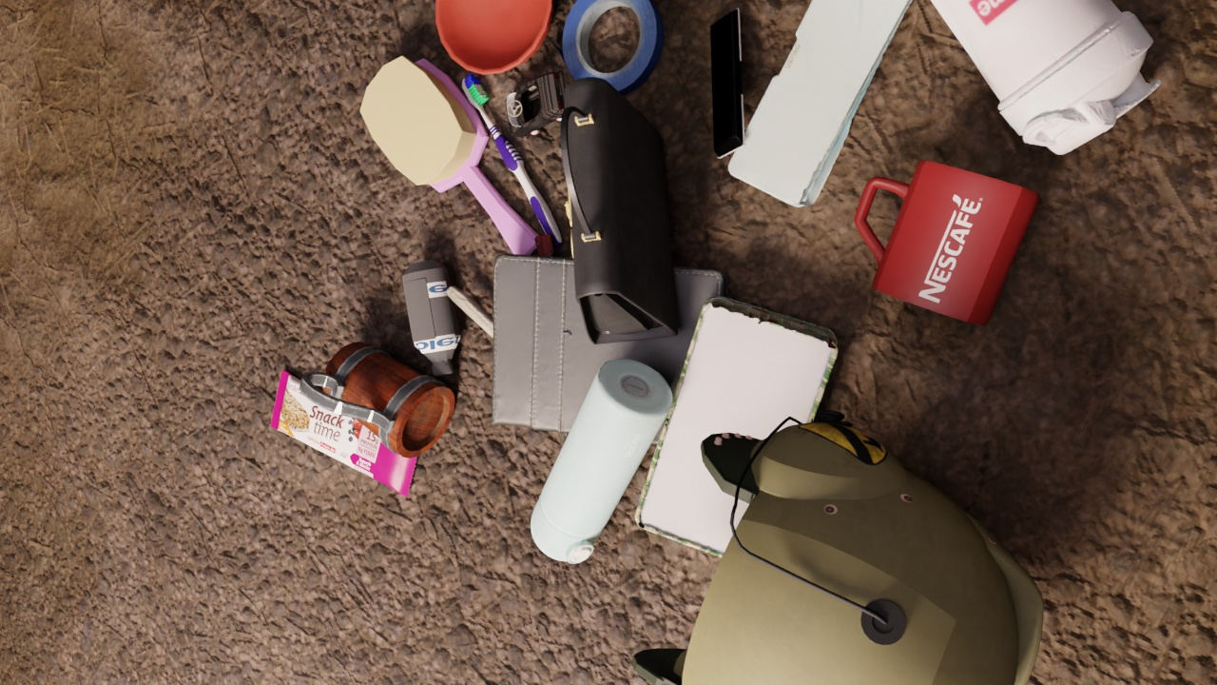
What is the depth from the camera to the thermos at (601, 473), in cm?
74.8
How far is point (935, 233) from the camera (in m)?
0.597
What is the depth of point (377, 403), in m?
0.808
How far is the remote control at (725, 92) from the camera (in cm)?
69.9
